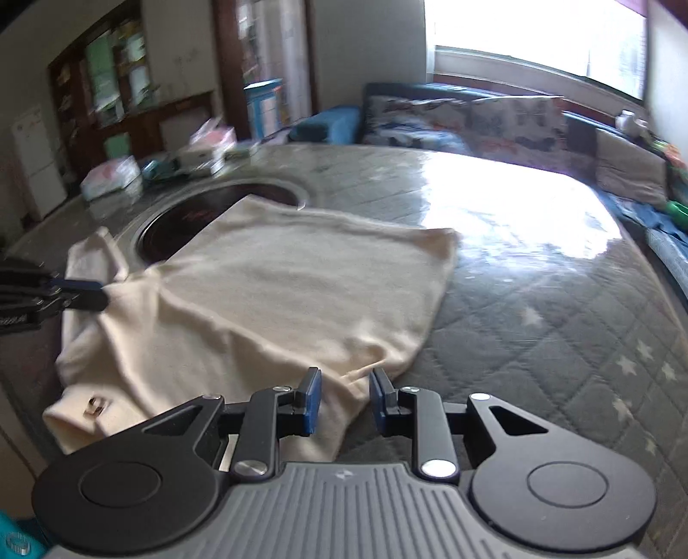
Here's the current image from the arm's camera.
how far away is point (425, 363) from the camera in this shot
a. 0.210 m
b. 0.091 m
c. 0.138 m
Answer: a. 0.210 m
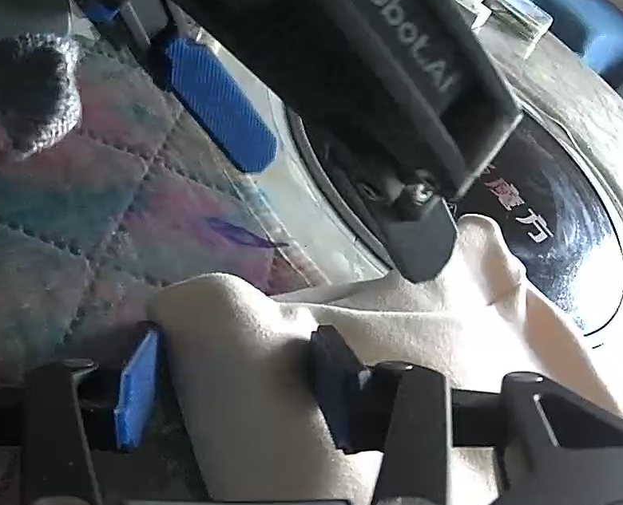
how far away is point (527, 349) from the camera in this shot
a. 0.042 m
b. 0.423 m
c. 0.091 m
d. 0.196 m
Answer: d. 0.196 m
